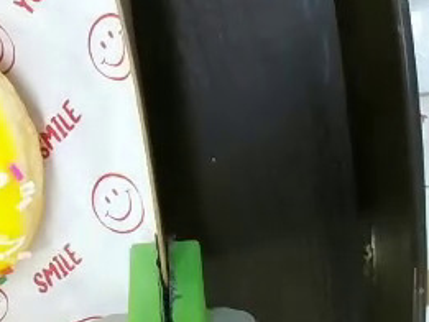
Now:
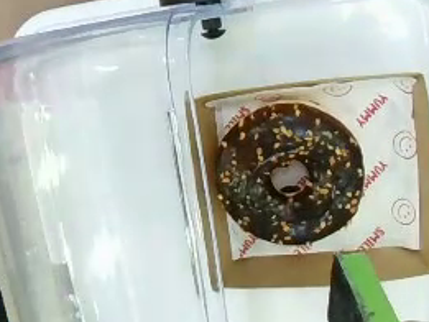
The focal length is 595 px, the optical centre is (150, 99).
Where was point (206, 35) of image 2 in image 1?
hidden
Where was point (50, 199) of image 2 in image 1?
hidden
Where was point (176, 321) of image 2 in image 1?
out of view
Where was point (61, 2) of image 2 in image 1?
hidden
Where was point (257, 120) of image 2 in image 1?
hidden
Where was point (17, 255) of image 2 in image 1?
hidden
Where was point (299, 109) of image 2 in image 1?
hidden
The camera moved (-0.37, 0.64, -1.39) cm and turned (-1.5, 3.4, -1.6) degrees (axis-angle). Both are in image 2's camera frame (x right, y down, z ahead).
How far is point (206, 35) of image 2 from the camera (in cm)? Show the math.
Match in image 1: hidden, so can't triangulate
Estimated depth ≈ 37.4 cm
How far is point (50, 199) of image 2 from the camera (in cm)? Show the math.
Match in image 1: hidden, so can't triangulate
Estimated depth ≈ 42.9 cm
